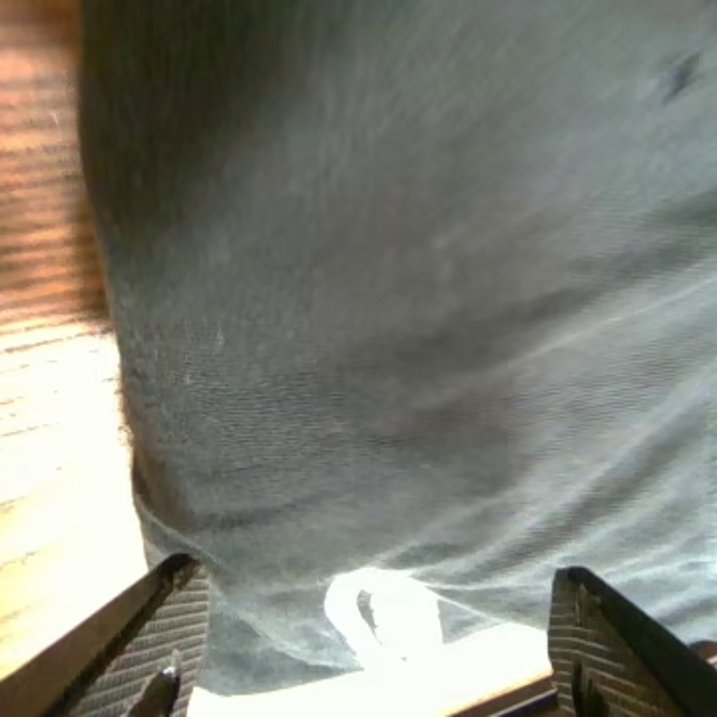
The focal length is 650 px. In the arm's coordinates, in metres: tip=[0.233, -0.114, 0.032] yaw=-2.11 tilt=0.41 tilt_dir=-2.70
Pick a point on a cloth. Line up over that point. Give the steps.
Cloth: pixel (496, 226)
Spot straight below the gripper: (317, 439)
Offset right in the picture ≈ 0.033 m
Offset up in the picture ≈ 0.037 m
Picture right, in the arm's axes = (cos(yaw), sin(yaw)) = (cos(-2.11), sin(-2.11)) = (-0.513, -0.858)
Picture up, in the arm's axes = (-sin(yaw), cos(yaw)) = (0.858, -0.513)
Move = offset right * picture right + offset up * picture up = 0.033 * (-0.513, -0.858) + 0.037 * (0.858, -0.513) = (0.015, -0.047) m
Goal = tip + move = (0.233, -0.114) + (0.015, -0.047) = (0.248, -0.161) m
Distance to move = sqrt(0.015^2 + (-0.047)^2) = 0.049 m
Already lined up (within 0.02 m)? 0.049 >= 0.02, so no
